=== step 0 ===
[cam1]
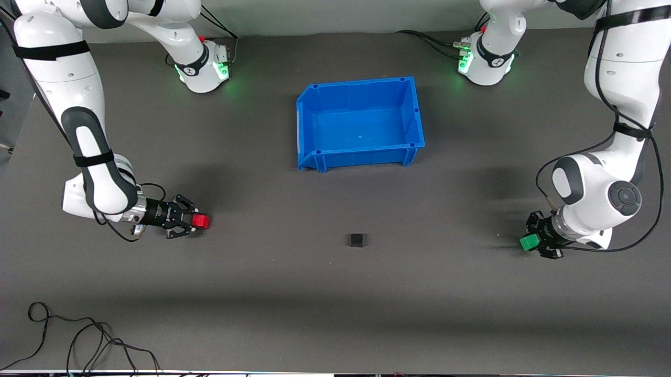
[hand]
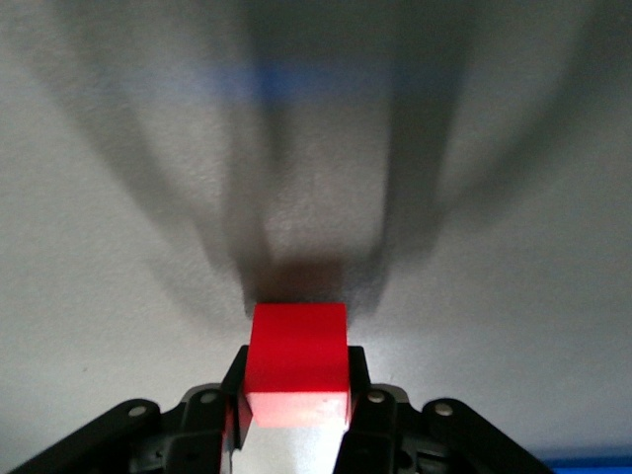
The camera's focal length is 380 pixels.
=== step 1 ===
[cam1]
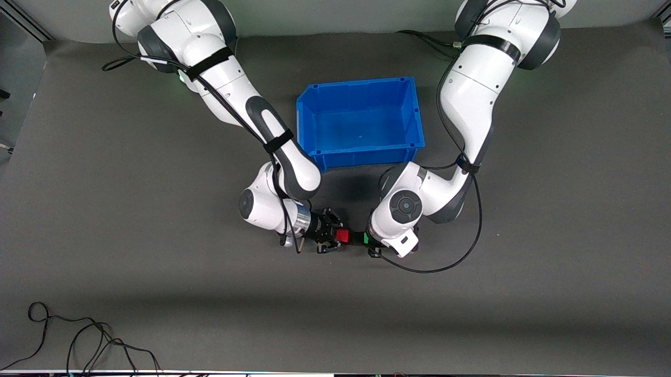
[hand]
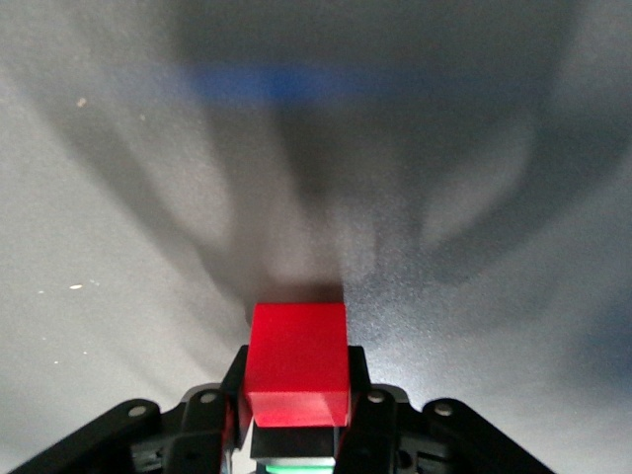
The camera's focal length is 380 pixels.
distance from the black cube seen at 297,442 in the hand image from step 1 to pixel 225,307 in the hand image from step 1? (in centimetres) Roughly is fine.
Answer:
6 cm
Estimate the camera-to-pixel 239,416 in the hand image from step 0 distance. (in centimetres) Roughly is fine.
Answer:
13 cm
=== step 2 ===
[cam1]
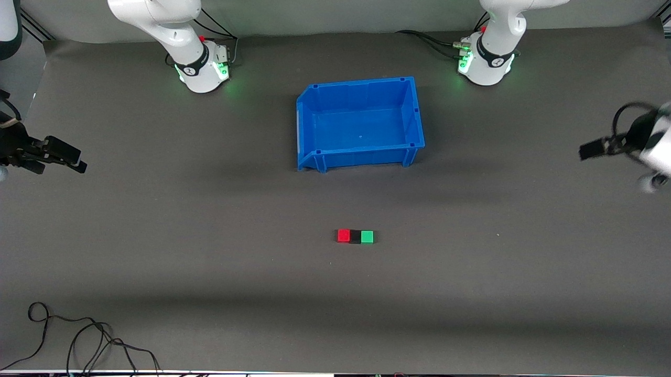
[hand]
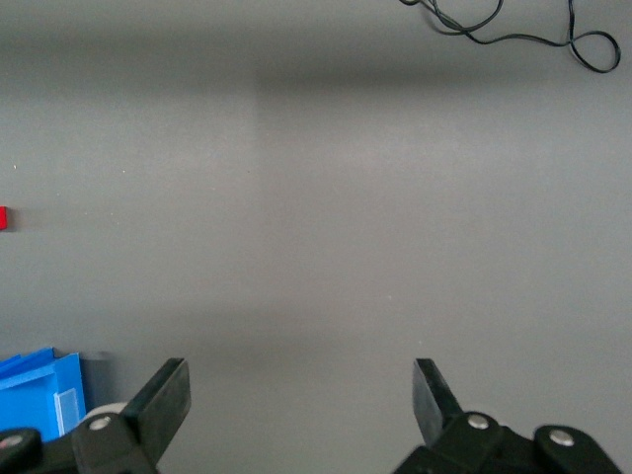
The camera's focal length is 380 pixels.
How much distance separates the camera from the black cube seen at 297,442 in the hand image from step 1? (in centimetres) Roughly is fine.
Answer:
14 cm
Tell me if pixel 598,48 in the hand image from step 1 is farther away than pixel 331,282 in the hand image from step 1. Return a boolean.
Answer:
False
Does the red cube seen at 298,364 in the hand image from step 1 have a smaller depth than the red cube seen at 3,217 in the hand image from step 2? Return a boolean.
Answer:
True
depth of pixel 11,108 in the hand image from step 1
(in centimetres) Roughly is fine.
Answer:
8 cm
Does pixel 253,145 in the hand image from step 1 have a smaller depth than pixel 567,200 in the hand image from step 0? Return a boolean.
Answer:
True
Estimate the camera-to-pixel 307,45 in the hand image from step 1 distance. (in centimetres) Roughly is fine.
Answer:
7 cm
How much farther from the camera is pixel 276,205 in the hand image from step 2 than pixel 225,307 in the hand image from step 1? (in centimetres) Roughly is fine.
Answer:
44 cm
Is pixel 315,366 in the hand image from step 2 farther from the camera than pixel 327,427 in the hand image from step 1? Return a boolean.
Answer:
True
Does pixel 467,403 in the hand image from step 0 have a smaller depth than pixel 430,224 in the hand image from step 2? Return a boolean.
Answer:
True
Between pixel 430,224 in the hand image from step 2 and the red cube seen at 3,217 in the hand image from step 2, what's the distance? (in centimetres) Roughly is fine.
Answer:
68 cm
